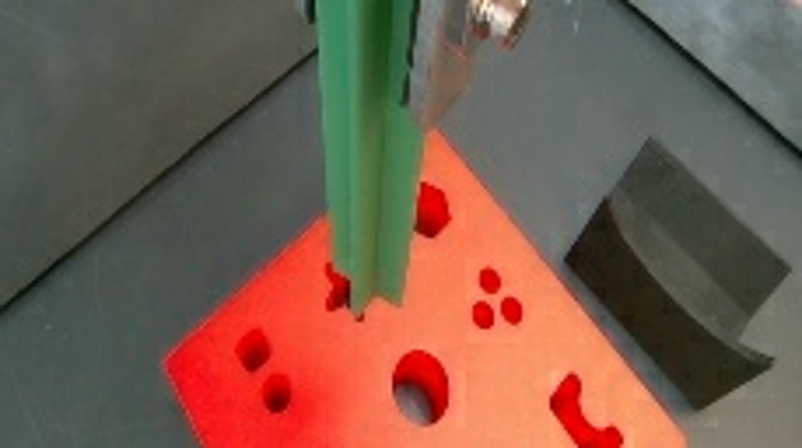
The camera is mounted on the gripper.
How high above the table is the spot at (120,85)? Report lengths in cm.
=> It's 5.5cm up.
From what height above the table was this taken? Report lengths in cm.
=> The camera is at 38.8cm.
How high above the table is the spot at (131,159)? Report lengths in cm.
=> Its height is 2.2cm.
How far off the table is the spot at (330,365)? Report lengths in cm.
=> It's 5.0cm up.
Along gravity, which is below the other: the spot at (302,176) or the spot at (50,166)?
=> It's the spot at (302,176).
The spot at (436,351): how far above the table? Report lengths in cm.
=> Its height is 5.0cm.
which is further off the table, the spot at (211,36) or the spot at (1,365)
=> The spot at (211,36) is higher.
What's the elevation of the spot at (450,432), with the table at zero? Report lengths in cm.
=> Its height is 5.0cm.
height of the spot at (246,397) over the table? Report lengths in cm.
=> It's 5.0cm up.
